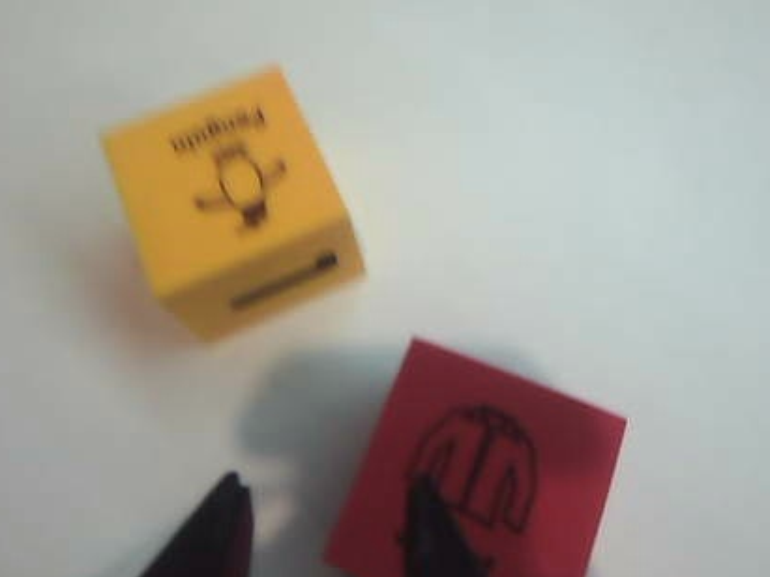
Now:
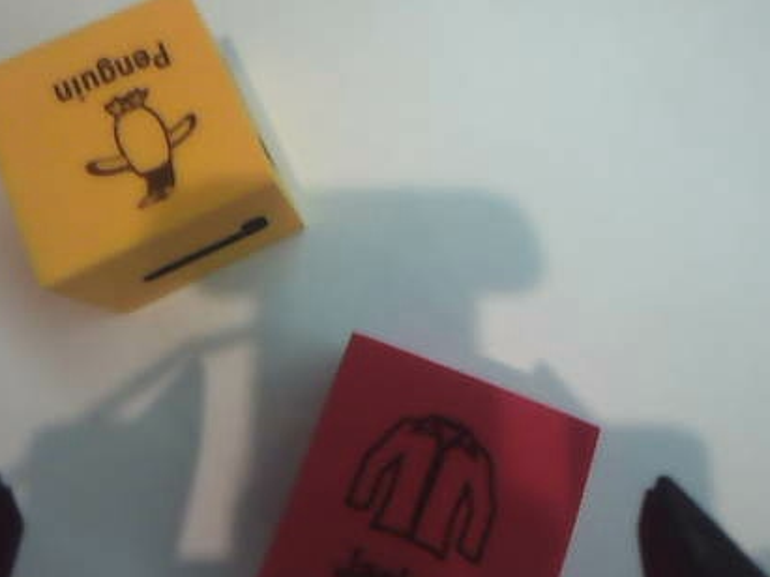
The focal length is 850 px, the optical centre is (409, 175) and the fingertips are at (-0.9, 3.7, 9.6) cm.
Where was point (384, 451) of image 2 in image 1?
[439, 436]
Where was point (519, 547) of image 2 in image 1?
[558, 521]
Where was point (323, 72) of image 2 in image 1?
[384, 145]
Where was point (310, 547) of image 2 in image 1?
[374, 516]
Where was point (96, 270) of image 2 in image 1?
[199, 286]
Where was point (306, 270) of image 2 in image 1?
[366, 306]
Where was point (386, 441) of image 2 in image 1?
[441, 427]
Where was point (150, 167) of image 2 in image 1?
[247, 204]
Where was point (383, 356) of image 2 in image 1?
[438, 357]
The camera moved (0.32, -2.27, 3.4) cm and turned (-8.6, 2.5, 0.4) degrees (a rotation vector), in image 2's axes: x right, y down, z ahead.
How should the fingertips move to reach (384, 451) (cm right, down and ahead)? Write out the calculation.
Match in image 1: (439, 436)
Lens distortion: small
With the camera's turn undone = (439, 436) rotated by (8.6, -2.5, -0.4) degrees = (403, 301)
Disparity in y = 301 − 451 = -150 px
Pixels from centre = 301 − 175 = 126 px
Depth = (focal length × move down − pixels from centre × move ahead) / disparity = (850 × (-2.27) − 126 × 3.4) / (-150) = (-1929.5 − 428.4) / (-150) = -2357.9 / (-150) = 15.7 cm
Right of the camera = (x − centre x) × depth / focal length = (384 − 409) × 15.7 / 850 = -0.5 cm
Down from the camera = (y − centre y) × depth / focal length = (451 − 175) × 15.7 / 850 = 5.1 cm
Offset = (right, down, depth) − fingertips = (-0.5, 5.1, 15.7) − (-0.9, 3.7, 9.6) = (0.4, 1.4, 6.1) cm
Between the fingers? no
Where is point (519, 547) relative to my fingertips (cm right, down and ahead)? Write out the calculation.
Match in image 1: (558, 521)
Lens distortion: small
With the camera's turn undone = (558, 521) rotated by (8.6, -2.5, -0.4) degrees = (516, 377)
Disparity in y = 377 − 547 = -170 px
Pixels from centre = 377 − 175 = 202 px
Depth = (focal length × move down − pixels from centre × move ahead) / disparity = (850 × (-2.27) − 202 × 3.4) / (-170) = (-1929.5 − 686.8) / (-170) = -2616.3 / (-170) = 15.4 cm
Right of the camera = (x − centre x) × depth / focal length = (519 − 409) × 15.4 / 850 = 2.0 cm
Down from the camera = (y − centre y) × depth / focal length = (547 − 175) × 15.4 / 850 = 6.7 cm
Offset = (right, down, depth) − fingertips = (2.0, 6.7, 15.4) − (-0.9, 3.7, 9.6) = (2.9, 3.0, 5.8) cm
Between the fingers? no
